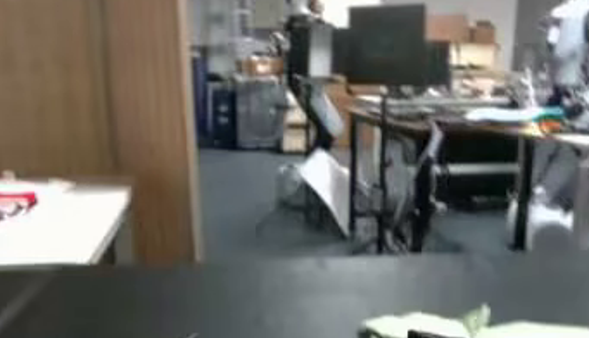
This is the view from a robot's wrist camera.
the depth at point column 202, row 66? 7703mm.
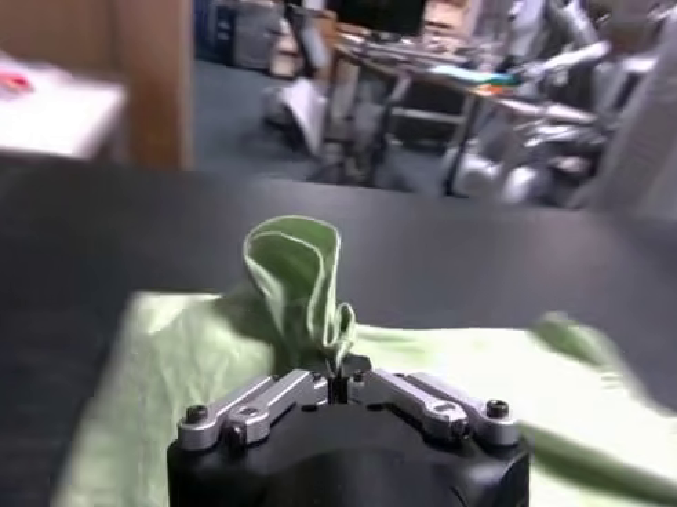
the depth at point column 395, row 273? 462mm.
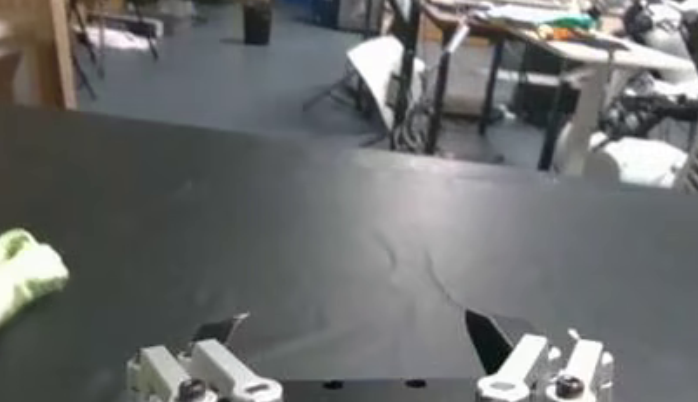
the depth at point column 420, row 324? 371mm.
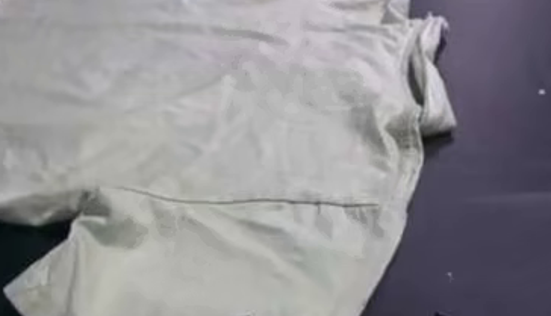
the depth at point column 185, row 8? 598mm.
